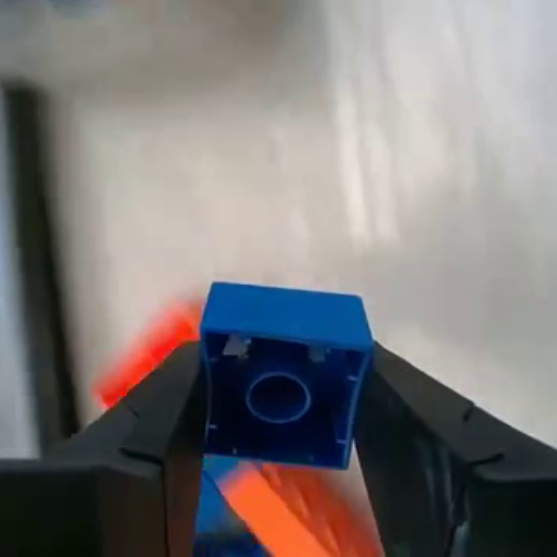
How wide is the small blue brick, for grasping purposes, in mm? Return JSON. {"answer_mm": 29}
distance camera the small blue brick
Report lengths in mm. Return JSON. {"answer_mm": 93}
